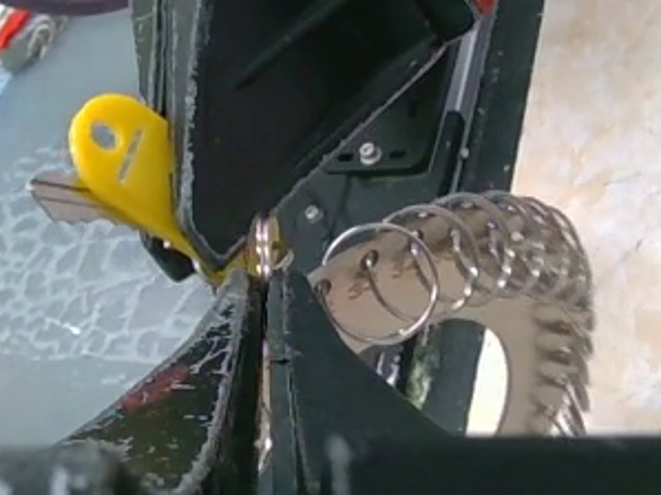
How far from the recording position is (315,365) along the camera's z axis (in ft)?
0.325

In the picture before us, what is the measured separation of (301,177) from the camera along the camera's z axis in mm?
174

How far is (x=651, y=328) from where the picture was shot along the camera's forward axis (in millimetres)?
407

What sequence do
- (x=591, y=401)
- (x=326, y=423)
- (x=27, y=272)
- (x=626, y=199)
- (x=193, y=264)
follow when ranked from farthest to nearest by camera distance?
(x=27, y=272) > (x=626, y=199) > (x=591, y=401) > (x=193, y=264) > (x=326, y=423)

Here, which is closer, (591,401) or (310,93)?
(310,93)

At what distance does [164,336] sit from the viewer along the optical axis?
0.528 m

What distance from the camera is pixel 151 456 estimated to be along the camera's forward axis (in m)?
0.073

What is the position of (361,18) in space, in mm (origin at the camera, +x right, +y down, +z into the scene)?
(7, -51, 191)

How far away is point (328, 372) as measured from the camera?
98 mm

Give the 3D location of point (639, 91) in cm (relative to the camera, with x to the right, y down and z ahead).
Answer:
(17.2, -8.7, 48.1)

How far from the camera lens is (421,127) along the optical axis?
1.726 feet

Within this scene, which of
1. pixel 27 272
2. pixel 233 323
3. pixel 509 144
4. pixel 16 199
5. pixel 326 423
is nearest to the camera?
pixel 326 423

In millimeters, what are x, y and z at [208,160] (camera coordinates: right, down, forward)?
(-23, -16, 159)

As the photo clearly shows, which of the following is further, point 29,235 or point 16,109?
point 16,109

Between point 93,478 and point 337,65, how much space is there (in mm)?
164

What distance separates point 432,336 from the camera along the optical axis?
0.471 m

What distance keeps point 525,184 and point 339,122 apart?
318 mm

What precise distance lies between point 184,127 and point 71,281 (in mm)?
461

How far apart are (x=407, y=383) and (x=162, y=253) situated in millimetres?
313

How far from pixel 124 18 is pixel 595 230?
1.613 ft

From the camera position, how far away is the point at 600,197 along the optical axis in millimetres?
455

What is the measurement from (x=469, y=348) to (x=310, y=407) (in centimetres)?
37.3

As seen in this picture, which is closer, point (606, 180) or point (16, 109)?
point (606, 180)
